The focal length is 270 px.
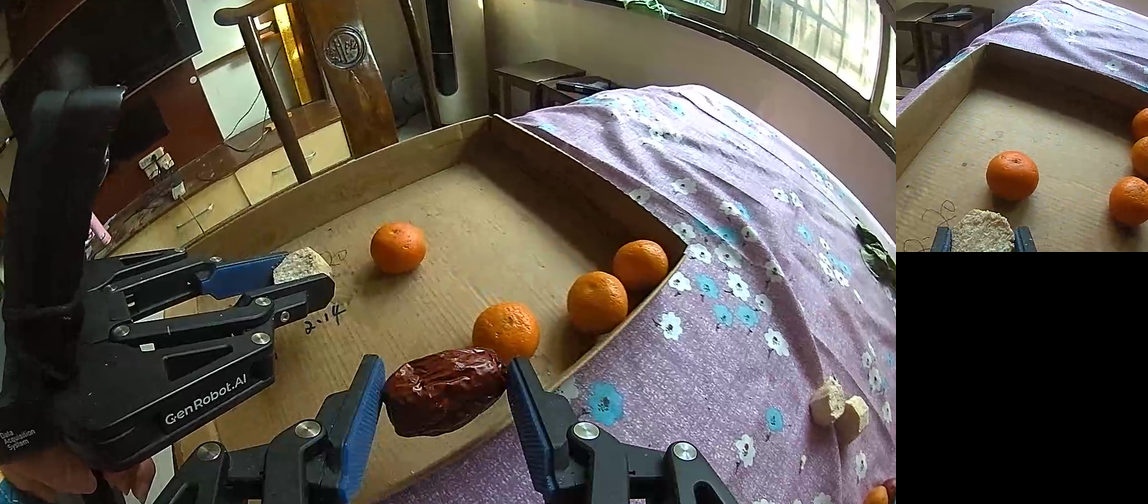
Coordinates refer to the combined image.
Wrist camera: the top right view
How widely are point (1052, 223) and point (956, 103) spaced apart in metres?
0.137

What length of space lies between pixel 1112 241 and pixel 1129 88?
156mm

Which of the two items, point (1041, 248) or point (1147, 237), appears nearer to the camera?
point (1041, 248)

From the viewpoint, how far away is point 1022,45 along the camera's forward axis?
367mm

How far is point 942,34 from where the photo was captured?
1.310 meters

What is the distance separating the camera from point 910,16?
1.308m

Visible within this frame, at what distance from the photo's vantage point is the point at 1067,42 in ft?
1.363

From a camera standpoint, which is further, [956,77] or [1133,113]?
[1133,113]

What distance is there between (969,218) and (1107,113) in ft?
0.658

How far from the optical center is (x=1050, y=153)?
8.36 inches

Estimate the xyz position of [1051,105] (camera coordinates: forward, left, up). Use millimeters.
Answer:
(263, -29, 20)

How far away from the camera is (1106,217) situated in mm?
175

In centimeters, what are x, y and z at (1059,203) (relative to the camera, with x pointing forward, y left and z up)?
(17.7, -2.6, -5.3)

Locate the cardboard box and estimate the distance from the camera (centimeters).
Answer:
(915, 150), 18.7 centimeters

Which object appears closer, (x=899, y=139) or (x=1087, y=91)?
(x=899, y=139)

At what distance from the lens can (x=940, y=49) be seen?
145.2 centimetres

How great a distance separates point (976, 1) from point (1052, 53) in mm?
1260

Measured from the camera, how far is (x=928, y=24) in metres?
1.231
